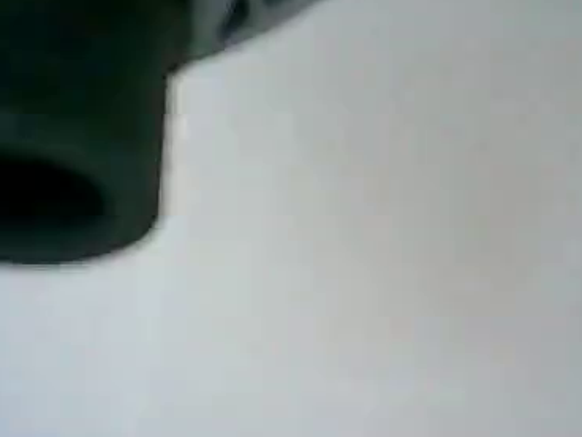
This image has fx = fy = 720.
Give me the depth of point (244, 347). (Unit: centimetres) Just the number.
27.1
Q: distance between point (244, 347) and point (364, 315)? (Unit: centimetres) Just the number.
4.8
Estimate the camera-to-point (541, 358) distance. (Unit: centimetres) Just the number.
26.8
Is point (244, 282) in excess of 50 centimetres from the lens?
Nope.
